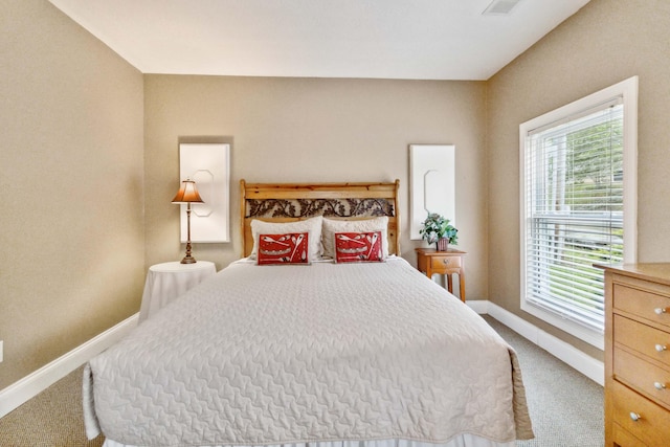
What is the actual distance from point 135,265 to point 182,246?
0.47 m

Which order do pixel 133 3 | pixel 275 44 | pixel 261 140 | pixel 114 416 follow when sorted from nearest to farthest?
1. pixel 114 416
2. pixel 133 3
3. pixel 275 44
4. pixel 261 140

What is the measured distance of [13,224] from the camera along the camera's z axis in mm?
1945

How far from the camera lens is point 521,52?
9.49 feet

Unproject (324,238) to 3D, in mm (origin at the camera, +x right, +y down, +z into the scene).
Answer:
(-108, 144, 3107)

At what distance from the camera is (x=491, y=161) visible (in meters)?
3.46

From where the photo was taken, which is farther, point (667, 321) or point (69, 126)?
point (69, 126)

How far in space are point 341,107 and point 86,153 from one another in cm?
235

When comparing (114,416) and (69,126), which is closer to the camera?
(114,416)

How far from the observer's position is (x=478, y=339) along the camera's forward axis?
128cm

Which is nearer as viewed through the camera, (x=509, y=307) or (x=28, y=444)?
(x=28, y=444)

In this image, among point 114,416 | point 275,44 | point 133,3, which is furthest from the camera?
point 275,44

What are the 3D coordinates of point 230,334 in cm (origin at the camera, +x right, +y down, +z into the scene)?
(-43, 46, 132)

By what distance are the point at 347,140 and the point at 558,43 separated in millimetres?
1946

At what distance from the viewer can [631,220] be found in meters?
1.88

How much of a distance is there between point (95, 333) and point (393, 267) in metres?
2.55

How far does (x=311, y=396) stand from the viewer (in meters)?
1.18

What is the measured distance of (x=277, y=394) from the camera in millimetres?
1178

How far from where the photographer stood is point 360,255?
9.29ft

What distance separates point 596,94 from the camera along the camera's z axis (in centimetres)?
210

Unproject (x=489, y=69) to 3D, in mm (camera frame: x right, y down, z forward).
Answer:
(1577, -1572, 3232)

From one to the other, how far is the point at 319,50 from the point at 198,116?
148 cm

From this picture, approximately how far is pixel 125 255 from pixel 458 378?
3.09m
